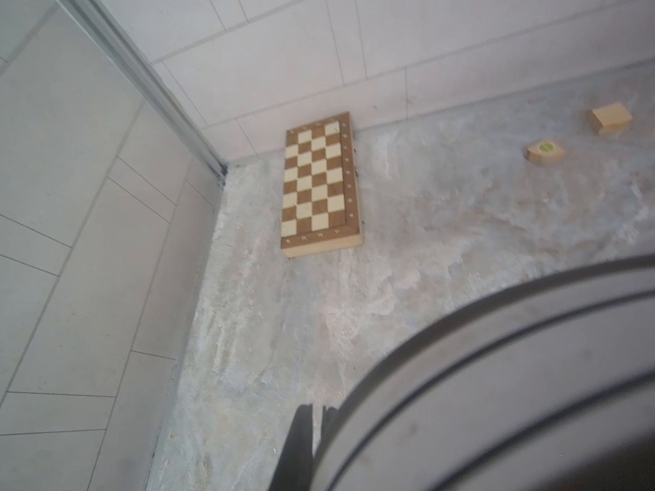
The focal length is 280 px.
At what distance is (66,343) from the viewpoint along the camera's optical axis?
31.6 cm

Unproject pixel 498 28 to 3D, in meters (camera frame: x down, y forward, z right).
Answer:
(-0.276, 0.407, 0.232)

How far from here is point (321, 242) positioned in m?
0.399

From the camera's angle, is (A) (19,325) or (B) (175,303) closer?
(A) (19,325)

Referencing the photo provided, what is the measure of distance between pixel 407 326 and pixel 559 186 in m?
0.256

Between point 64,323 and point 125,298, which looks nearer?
point 64,323

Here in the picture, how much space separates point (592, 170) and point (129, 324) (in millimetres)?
660

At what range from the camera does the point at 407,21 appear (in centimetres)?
39.9

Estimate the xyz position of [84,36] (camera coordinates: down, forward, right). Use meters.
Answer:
(-0.274, 0.381, -0.340)

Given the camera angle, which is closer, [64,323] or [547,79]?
[64,323]

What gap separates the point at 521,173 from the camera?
391mm

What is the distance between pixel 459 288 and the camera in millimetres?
345

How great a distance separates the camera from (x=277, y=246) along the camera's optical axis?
45.0 centimetres

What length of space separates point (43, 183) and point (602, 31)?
744 millimetres

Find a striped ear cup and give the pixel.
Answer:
[527,382]

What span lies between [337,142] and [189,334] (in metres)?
0.385

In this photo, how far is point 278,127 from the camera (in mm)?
539

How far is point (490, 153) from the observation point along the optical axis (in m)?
0.420
